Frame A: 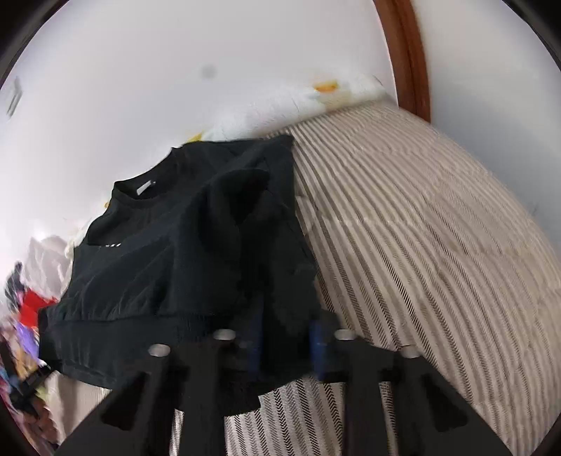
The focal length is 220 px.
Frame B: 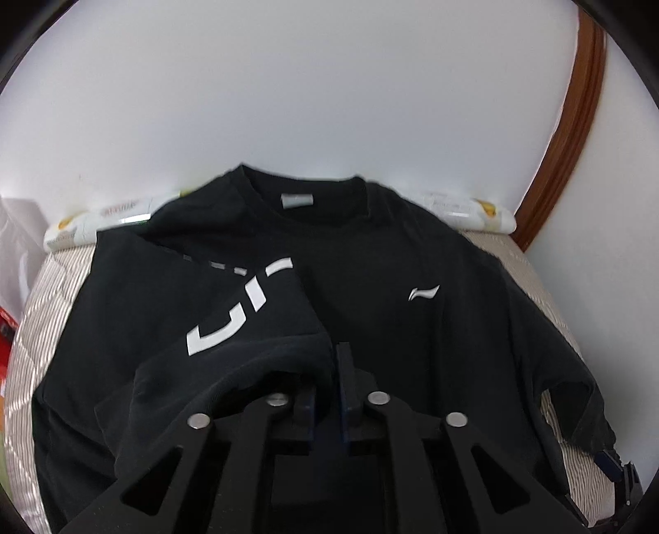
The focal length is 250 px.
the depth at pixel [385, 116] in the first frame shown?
About 27.1 cm.
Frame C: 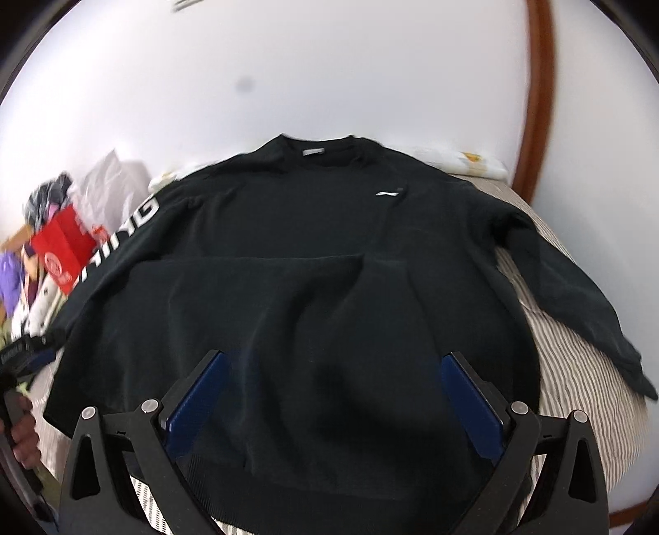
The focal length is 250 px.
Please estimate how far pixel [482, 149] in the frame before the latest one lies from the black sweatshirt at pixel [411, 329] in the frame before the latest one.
About 33.8 cm apart.
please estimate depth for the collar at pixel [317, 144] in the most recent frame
48.9 cm from the camera.
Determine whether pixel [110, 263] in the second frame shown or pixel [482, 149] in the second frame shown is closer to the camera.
The nearer one is pixel [110, 263] in the second frame shown.
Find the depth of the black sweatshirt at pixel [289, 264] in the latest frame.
The depth is 26.0 cm.
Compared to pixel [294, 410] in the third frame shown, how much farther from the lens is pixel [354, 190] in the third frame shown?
Pixel [354, 190] in the third frame shown sits 26.6 cm further back.
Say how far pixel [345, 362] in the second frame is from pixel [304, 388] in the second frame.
Around 2.0 cm.
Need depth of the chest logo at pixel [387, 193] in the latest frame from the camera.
41.5 cm or so.
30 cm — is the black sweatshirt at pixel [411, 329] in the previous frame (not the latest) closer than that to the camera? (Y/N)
Y.
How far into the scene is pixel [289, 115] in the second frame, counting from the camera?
25.2 cm, roughly.
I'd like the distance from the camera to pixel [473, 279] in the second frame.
Roughly 27.0 cm from the viewpoint.
